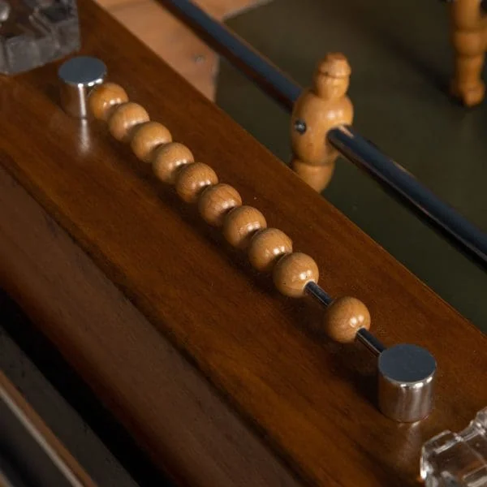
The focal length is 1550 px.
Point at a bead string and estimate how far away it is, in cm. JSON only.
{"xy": [227, 212], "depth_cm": 88.2}
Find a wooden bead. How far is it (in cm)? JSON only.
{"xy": [346, 319], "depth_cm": 80.8}
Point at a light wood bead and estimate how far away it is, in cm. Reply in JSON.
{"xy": [268, 248], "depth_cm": 84.9}
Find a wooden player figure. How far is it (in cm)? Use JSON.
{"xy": [320, 121], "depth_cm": 103.4}
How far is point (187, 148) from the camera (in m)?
0.944
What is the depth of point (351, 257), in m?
0.873
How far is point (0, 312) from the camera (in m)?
1.033
